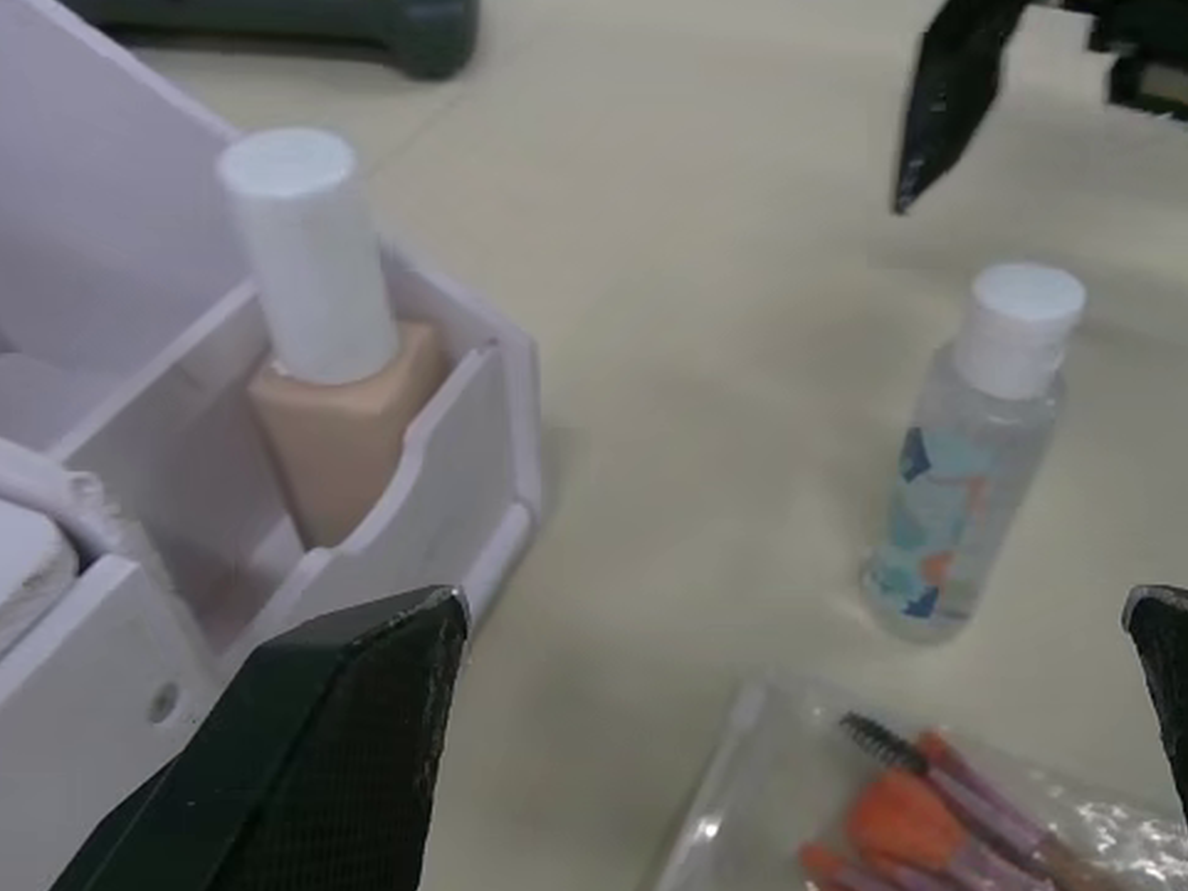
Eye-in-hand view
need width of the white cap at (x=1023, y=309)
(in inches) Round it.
1 in

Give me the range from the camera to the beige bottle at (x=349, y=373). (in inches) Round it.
8 in

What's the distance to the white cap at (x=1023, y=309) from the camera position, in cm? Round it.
20 cm

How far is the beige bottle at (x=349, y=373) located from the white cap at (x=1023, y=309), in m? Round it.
0.14 m

